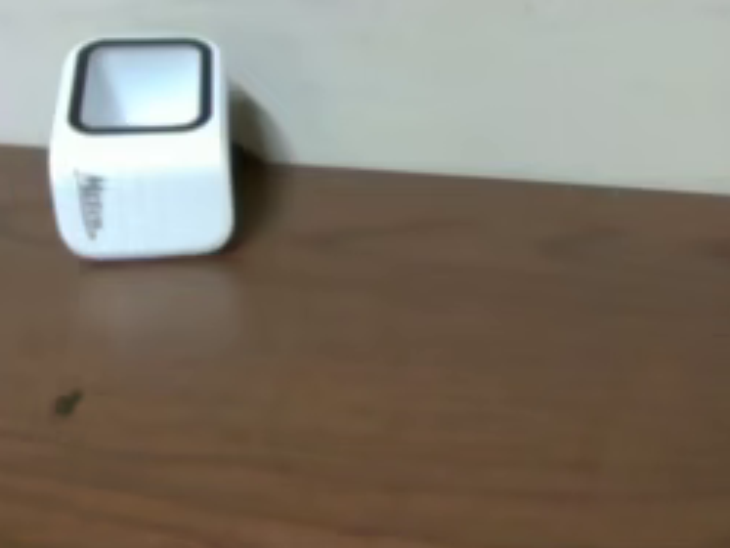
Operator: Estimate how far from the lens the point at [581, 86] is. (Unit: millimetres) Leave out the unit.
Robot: 572
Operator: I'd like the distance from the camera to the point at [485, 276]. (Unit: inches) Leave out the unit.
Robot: 19.6
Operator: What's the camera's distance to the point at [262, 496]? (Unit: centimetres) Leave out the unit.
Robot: 35.7
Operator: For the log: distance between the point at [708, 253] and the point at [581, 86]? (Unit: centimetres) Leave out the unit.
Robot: 13.3
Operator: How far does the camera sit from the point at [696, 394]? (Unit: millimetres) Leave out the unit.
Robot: 399
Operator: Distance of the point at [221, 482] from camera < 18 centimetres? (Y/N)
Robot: N.
